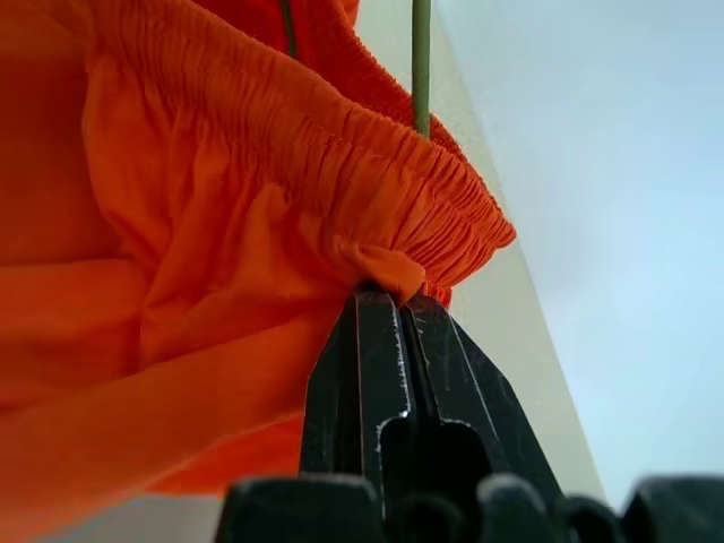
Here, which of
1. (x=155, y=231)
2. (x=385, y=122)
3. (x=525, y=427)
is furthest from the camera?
(x=155, y=231)

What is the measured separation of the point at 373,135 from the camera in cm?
8.7

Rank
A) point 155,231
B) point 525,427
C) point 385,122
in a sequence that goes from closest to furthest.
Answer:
point 525,427, point 385,122, point 155,231

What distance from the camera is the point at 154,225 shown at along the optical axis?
0.12m

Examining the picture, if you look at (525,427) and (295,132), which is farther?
(295,132)

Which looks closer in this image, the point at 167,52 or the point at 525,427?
the point at 525,427

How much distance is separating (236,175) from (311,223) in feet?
0.08

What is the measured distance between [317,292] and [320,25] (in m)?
0.09

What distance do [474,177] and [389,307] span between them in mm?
36

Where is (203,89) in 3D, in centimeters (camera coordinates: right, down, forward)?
(-3.5, -4.2, 10.3)

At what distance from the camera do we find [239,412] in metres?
0.10

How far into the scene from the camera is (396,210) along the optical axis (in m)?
0.09

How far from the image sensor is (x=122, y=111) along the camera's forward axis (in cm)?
11.6

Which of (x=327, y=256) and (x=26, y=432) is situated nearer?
(x=327, y=256)

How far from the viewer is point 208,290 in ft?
0.38

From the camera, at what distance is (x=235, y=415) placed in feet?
0.32

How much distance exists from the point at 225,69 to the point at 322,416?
0.08 meters

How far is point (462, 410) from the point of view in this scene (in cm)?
6.1

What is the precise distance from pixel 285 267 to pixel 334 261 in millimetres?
15

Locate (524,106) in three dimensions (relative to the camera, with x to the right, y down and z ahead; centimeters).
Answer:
(22.1, -21.4, 58.1)

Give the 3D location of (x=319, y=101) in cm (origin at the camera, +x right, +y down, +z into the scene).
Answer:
(-0.7, -3.4, 8.9)

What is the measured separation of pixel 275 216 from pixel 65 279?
84mm

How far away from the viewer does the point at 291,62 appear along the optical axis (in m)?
0.09
